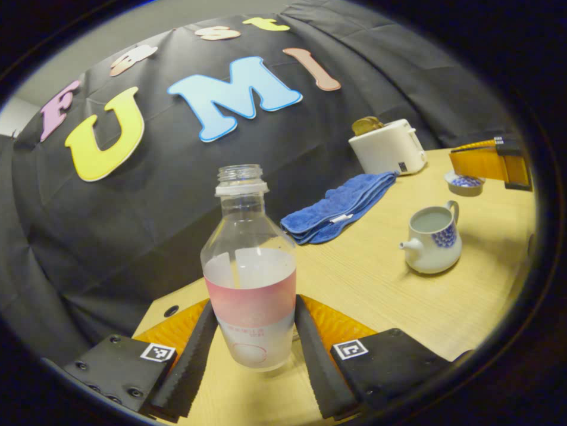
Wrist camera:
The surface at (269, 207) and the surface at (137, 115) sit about 0.55 metres from each other.
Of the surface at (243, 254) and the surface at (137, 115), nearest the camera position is the surface at (243, 254).
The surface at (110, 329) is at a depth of 0.40 metres.
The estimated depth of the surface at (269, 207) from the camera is 0.56 metres.
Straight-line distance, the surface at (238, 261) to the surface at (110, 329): 0.94 metres.
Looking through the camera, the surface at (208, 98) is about 0.46 metres away.
